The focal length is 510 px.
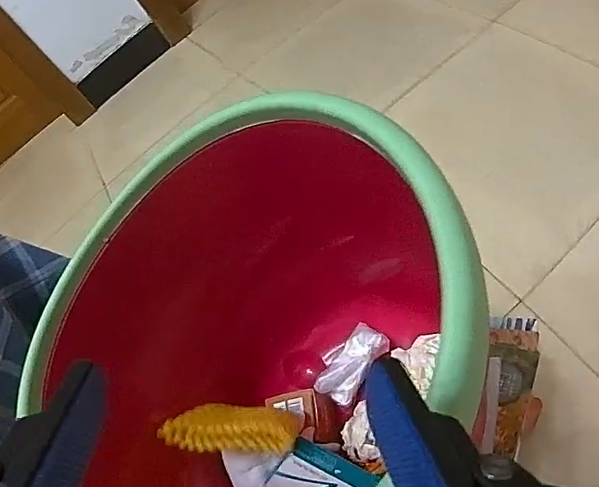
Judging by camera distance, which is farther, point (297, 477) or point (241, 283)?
point (241, 283)

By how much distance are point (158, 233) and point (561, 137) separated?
30.76 inches

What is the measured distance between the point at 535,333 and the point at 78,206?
1298mm

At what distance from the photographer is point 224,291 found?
0.369m

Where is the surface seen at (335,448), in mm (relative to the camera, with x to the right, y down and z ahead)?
(31, 156, 363)

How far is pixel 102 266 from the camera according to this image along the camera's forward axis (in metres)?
0.301

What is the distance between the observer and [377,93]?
108.9 cm

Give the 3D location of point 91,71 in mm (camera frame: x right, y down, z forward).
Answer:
(-719, -612, 1596)

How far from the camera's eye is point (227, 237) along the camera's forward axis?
13.40 inches

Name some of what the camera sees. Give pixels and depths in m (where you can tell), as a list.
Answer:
- teal-and-white medicine box (324, 482): 0.312 m
- foam net (223, 428)
- bin (232, 261): 0.356 m

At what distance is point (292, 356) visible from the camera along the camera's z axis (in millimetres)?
447

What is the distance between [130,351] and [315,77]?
3.405ft

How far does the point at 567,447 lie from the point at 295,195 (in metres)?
0.520

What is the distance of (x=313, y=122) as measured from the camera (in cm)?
24.2

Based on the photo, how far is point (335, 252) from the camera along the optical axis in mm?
374

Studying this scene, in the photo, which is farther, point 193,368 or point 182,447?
point 193,368

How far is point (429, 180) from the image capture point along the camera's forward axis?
18.7cm

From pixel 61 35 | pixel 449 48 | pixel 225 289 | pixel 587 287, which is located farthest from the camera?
pixel 61 35
